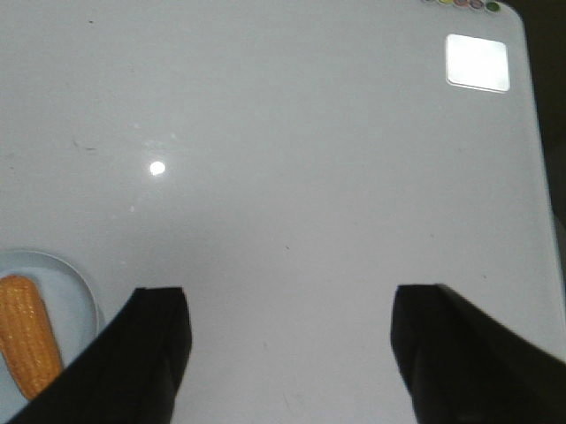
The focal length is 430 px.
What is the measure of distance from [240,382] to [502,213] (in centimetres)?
39.9

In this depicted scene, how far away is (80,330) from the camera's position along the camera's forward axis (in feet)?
1.523

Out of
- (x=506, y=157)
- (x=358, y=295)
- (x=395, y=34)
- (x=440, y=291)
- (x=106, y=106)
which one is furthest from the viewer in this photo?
(x=395, y=34)

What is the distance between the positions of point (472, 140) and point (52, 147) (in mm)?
567

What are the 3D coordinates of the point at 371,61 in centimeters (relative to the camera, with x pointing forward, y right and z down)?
(67.2, 14.1, -21.6)

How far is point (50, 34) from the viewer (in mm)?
621

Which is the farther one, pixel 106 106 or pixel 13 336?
pixel 106 106

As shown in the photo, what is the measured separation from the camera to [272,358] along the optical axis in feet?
1.553

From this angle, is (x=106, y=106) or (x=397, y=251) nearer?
(x=397, y=251)

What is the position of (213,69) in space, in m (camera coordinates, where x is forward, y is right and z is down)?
(0.630, -0.096, -0.191)

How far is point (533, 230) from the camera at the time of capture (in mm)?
579

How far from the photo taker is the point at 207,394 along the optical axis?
1.481ft

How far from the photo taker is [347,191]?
571 mm

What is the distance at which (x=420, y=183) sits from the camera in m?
0.589

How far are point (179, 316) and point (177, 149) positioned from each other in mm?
490

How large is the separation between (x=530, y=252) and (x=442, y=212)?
120 millimetres

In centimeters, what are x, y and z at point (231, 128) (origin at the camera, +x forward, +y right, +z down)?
(59.1, -6.6, -10.0)

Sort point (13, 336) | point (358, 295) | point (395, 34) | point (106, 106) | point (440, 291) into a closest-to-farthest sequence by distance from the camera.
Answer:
1. point (440, 291)
2. point (13, 336)
3. point (358, 295)
4. point (106, 106)
5. point (395, 34)

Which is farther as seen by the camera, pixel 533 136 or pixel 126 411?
pixel 533 136

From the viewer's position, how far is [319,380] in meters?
0.470

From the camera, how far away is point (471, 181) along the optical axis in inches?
23.60

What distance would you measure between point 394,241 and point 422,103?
229mm

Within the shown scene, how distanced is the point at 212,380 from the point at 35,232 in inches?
10.30
